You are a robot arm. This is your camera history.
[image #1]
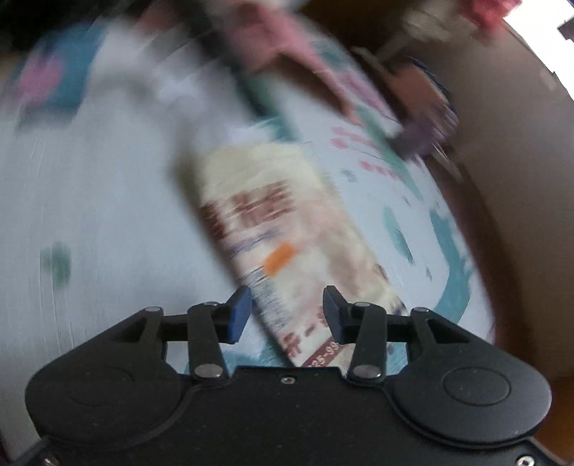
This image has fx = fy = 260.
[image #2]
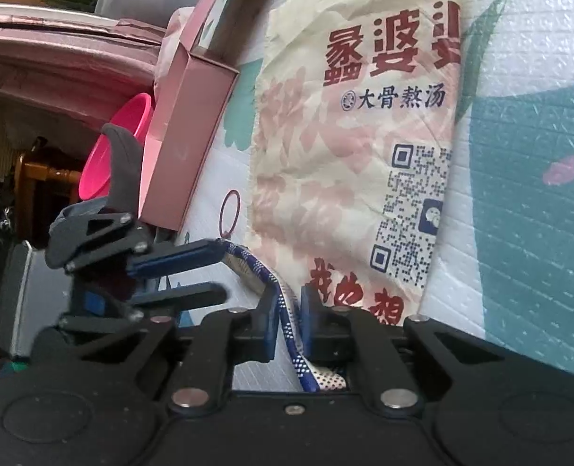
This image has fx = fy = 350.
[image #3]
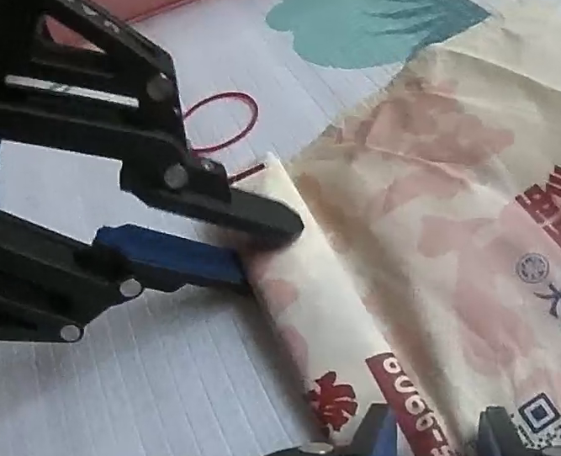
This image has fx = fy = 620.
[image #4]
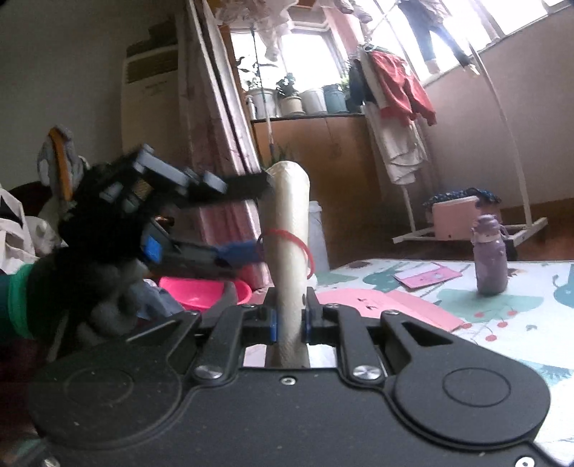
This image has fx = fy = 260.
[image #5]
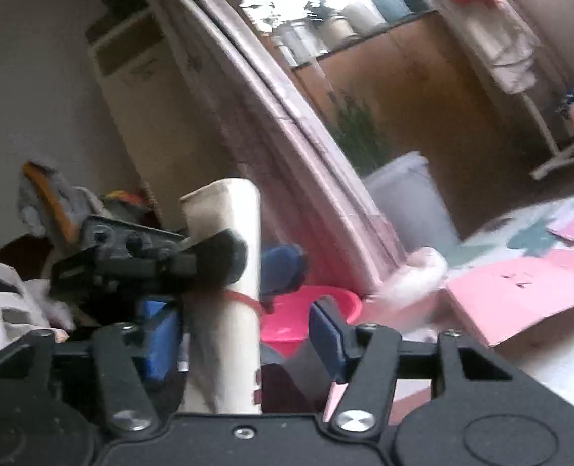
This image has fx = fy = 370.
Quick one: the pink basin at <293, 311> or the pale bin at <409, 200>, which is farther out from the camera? pale bin
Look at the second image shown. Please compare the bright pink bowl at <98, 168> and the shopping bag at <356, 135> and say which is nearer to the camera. shopping bag
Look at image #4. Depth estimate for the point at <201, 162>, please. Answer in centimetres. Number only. 104.8
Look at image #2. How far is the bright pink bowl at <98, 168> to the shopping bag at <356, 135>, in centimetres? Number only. 94.8
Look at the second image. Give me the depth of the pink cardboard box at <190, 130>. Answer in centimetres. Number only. 38.5
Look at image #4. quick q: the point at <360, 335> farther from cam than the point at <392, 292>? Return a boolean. false
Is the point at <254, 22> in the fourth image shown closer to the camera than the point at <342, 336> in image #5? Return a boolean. false
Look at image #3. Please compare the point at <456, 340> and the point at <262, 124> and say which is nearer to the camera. point at <456, 340>
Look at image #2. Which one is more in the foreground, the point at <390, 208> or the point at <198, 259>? point at <390, 208>
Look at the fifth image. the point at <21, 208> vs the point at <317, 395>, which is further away point at <21, 208>
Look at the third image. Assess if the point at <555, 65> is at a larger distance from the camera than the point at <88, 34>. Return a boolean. true
